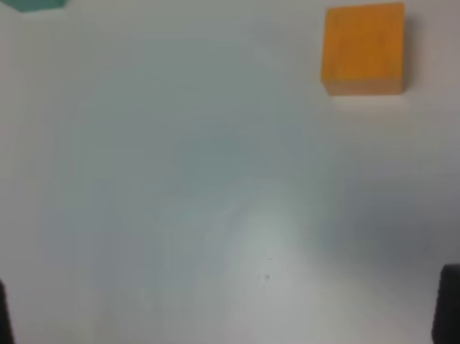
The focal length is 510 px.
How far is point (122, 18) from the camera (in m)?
0.37
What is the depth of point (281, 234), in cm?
31.1
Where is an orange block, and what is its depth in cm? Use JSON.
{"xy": [363, 54], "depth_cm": 26.9}
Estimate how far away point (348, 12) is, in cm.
27.4
